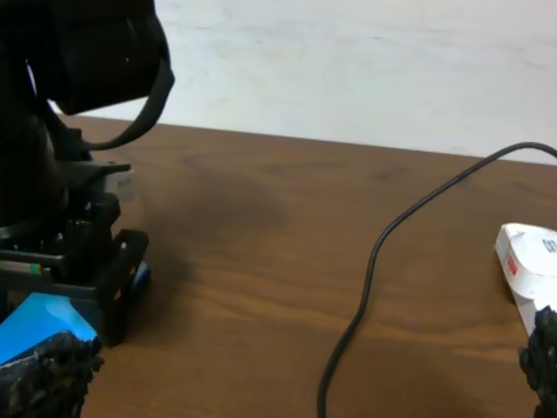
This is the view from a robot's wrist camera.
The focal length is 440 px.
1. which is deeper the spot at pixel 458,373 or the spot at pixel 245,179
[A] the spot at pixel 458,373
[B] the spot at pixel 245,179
[B] the spot at pixel 245,179
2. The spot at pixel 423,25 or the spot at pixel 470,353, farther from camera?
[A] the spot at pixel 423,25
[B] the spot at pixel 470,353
[A] the spot at pixel 423,25
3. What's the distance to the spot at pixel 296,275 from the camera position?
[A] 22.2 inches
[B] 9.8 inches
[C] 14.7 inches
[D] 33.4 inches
[C] 14.7 inches
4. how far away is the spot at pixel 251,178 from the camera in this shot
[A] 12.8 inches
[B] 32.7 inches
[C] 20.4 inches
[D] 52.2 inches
[C] 20.4 inches
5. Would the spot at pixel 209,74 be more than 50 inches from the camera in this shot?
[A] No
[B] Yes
[A] No
